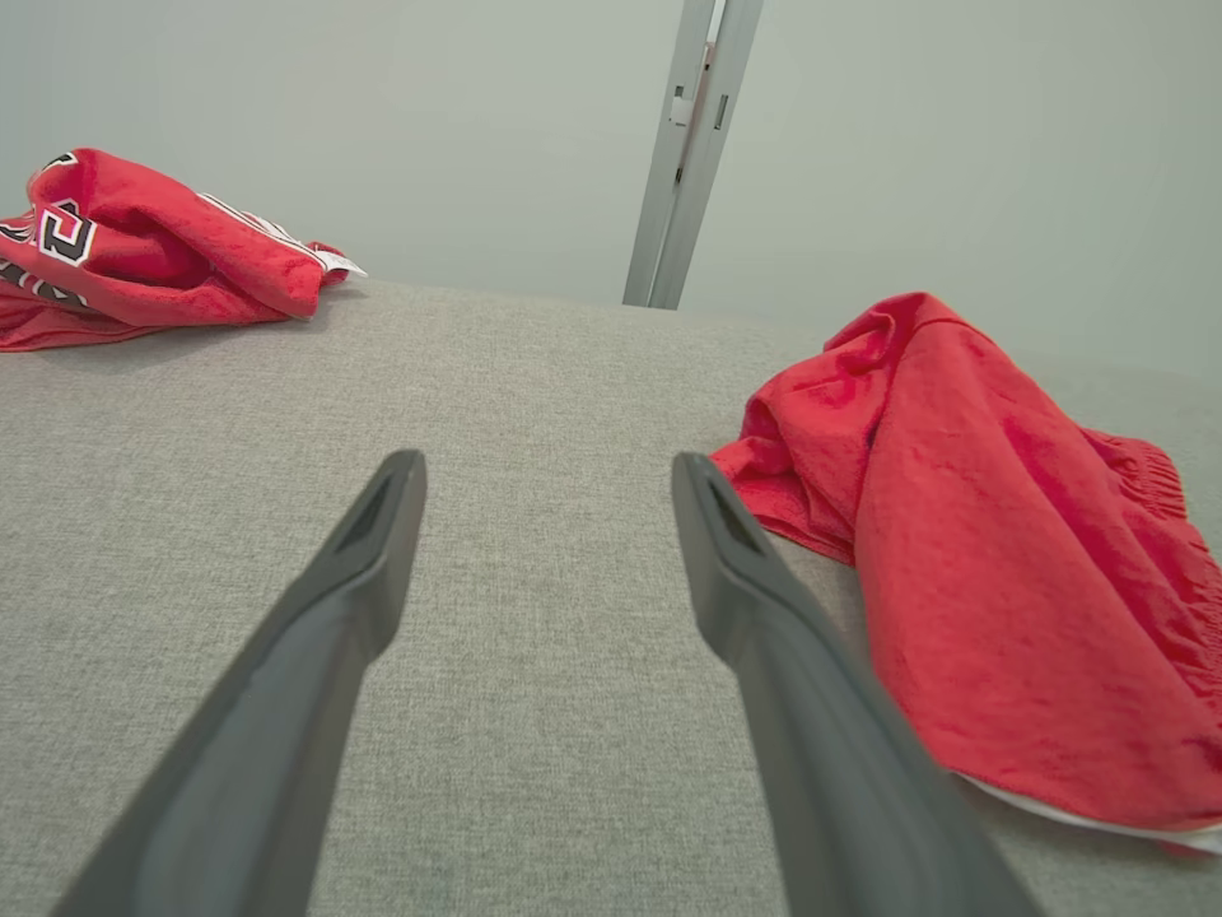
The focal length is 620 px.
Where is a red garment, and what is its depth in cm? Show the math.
Pixel: (130, 259)
Opposite edges: (72, 151), (97, 342)
Apparent span = √((97 - 72)² + (342 - 151)²) = 193 px
Actual span ≈ 10.0 cm
Depth = focal length × actual span / apparent span = 620 × 10.0 / 193 = 32.1 cm
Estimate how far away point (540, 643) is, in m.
0.214
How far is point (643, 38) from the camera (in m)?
0.636
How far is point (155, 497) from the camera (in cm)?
24.7
